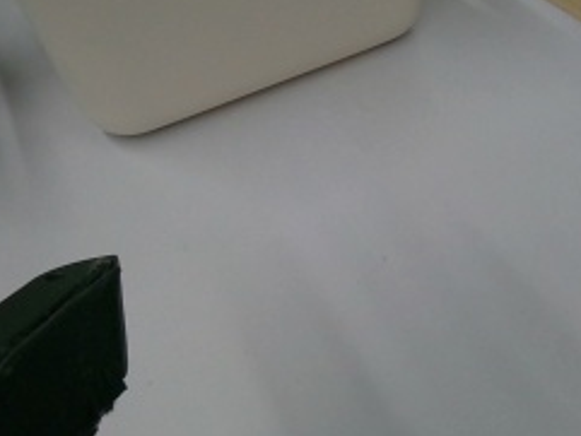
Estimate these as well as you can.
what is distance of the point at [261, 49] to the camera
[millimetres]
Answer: I'd say 320 mm.
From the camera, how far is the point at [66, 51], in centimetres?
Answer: Roughly 27.6 cm from the viewpoint.
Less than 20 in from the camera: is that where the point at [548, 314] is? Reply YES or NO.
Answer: YES
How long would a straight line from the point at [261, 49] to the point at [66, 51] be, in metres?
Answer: I get 0.107 m.
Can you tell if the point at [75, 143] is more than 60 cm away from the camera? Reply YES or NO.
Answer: NO
